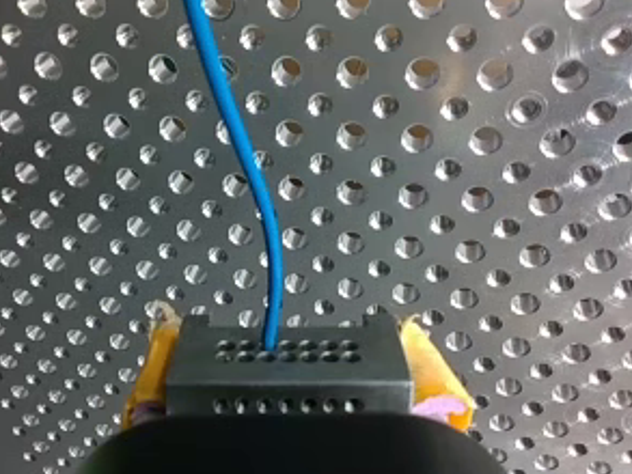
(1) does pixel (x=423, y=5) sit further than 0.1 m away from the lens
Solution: yes
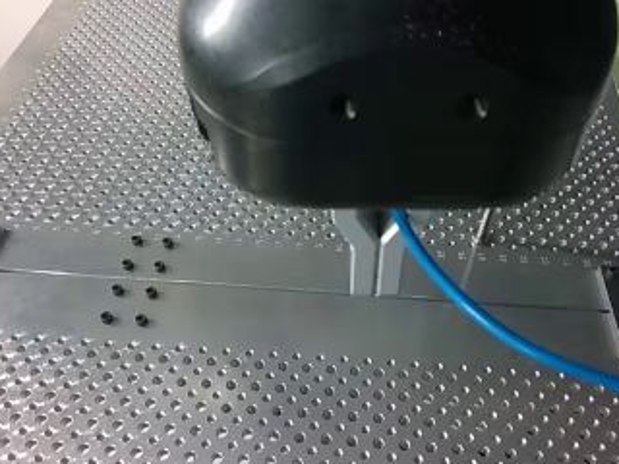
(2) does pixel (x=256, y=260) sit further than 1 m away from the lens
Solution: no
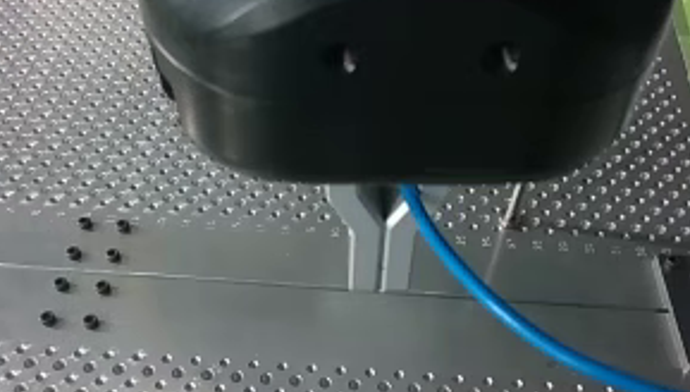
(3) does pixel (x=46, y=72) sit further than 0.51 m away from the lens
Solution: yes
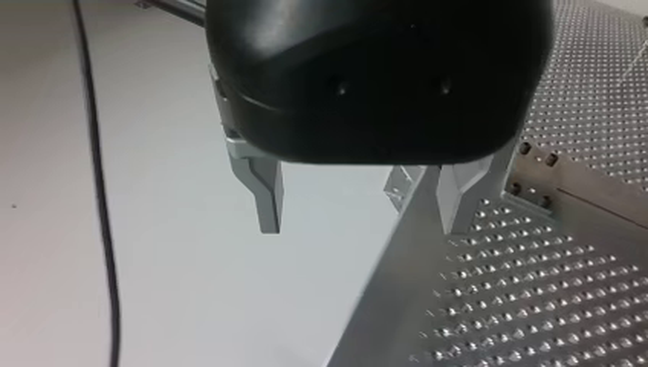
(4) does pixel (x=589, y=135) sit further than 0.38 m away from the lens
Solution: yes
